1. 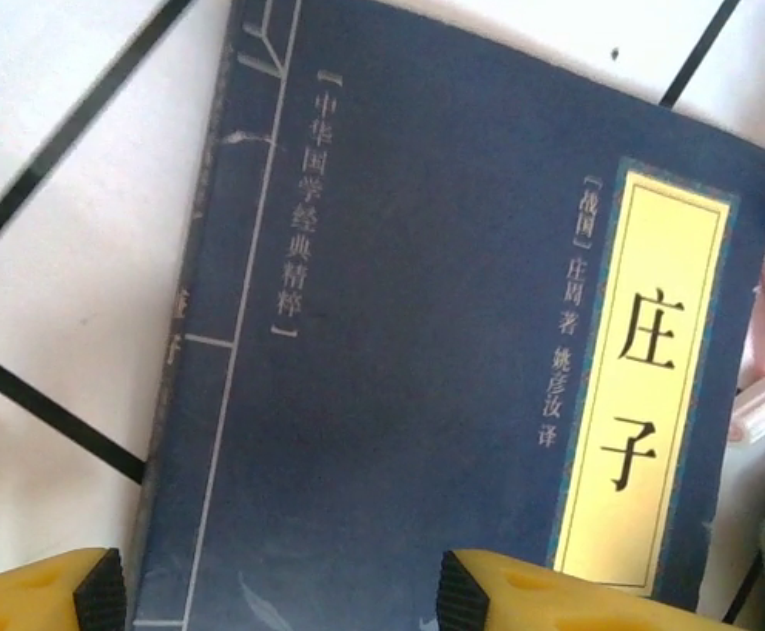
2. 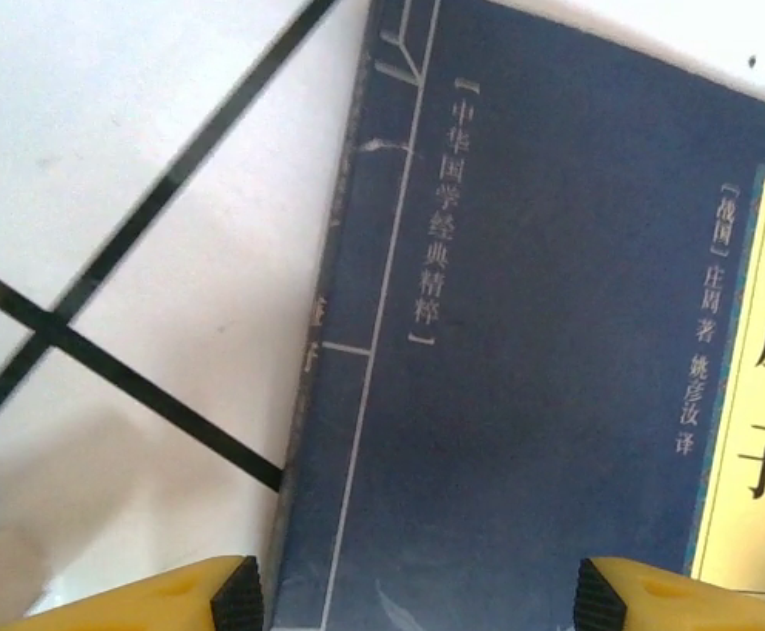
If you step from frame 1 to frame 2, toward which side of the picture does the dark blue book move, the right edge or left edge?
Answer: Right edge
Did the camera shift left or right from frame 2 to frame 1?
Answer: Right
